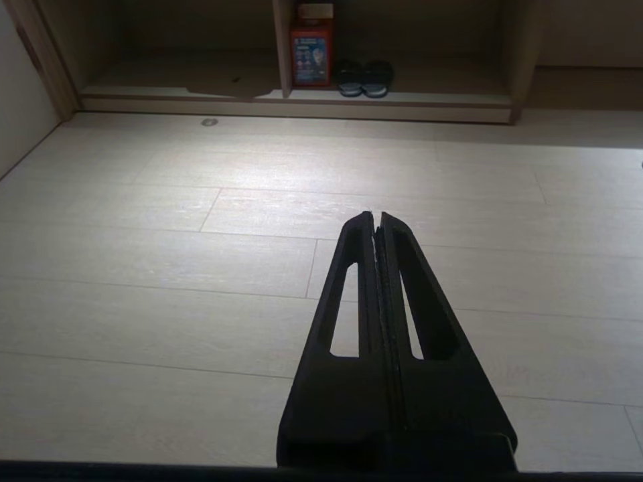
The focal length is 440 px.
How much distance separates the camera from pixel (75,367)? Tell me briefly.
Somewhere near 87.0cm.
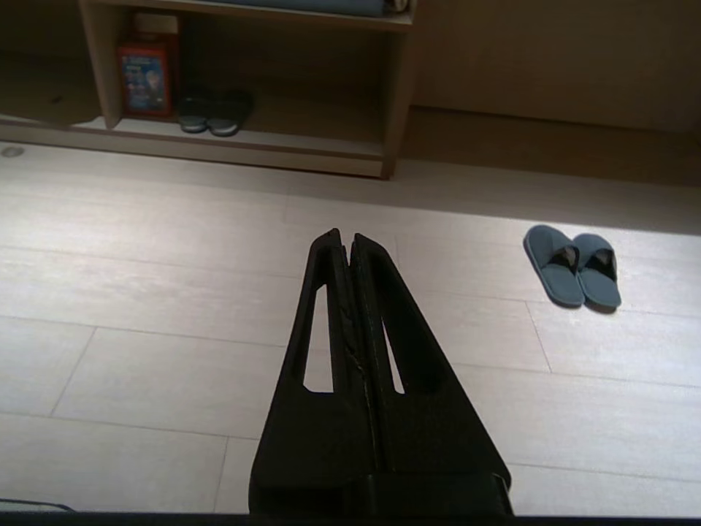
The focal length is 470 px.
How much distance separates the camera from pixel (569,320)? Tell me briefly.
Somewhere near 107.9cm.
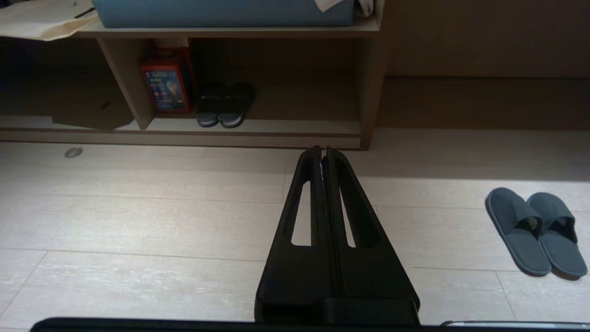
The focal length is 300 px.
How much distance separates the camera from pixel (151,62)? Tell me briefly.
Somewhere near 103.1cm.
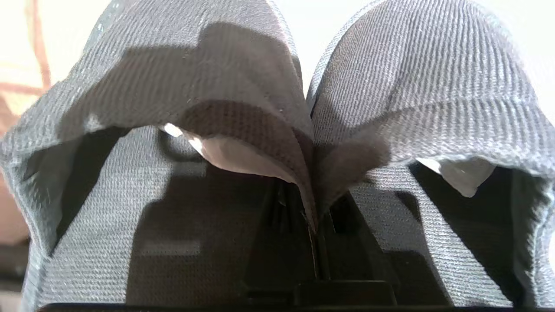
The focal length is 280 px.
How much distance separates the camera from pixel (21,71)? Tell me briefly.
Somewhere near 47.3cm.
